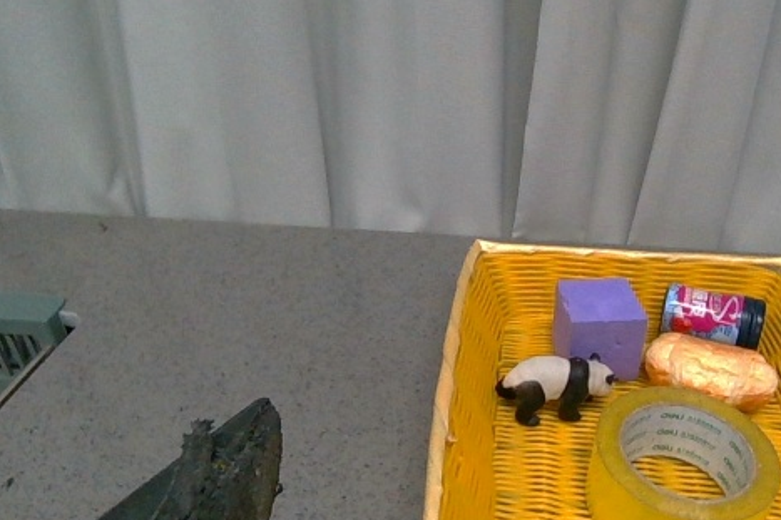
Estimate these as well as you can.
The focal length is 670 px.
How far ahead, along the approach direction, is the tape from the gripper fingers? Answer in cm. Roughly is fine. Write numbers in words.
eighteen centimetres
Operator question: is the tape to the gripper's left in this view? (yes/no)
no
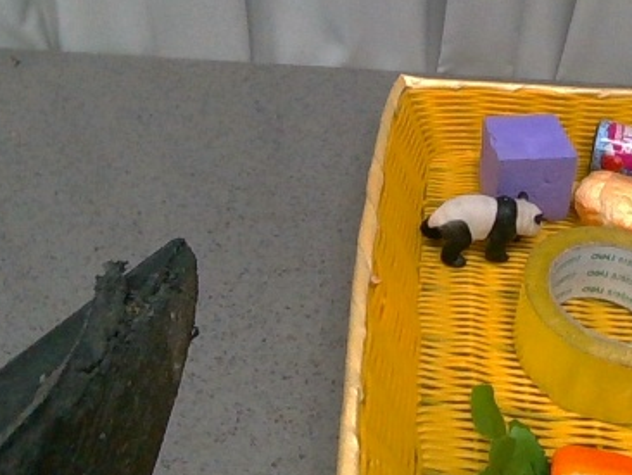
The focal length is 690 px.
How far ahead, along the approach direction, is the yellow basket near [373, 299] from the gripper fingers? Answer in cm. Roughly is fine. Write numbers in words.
twenty-one centimetres
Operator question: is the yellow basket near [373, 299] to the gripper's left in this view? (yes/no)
yes
